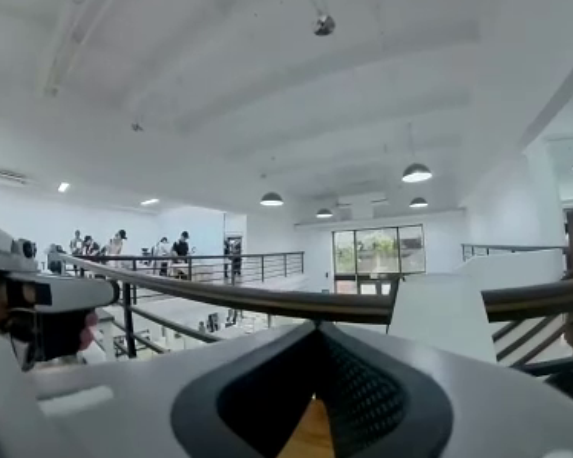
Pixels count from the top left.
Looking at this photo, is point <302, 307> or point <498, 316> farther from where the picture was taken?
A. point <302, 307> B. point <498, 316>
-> A
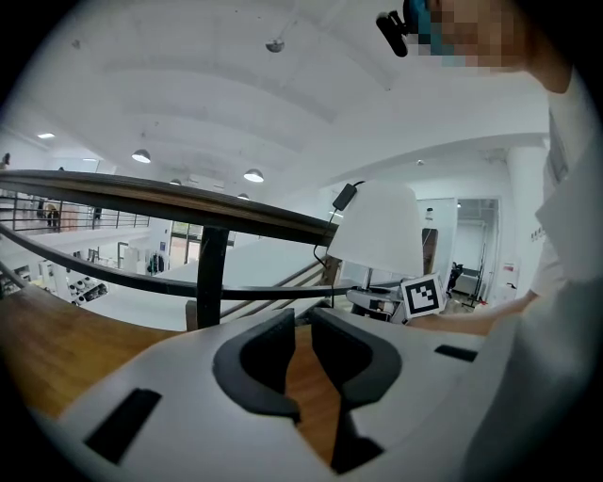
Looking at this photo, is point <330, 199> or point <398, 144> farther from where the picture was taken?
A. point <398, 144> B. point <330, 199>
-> B
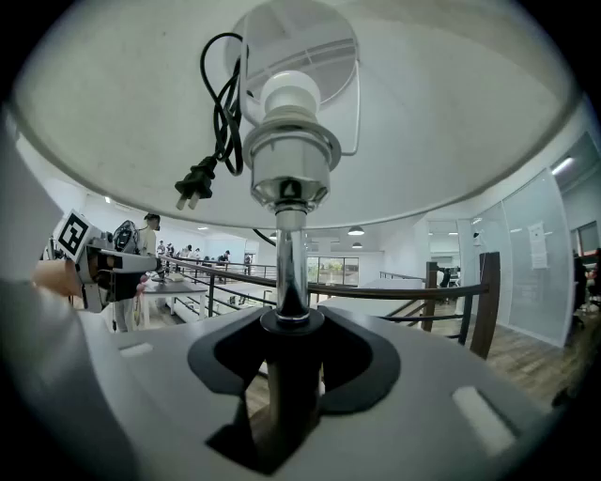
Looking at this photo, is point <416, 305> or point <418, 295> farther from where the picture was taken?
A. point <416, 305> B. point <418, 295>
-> A
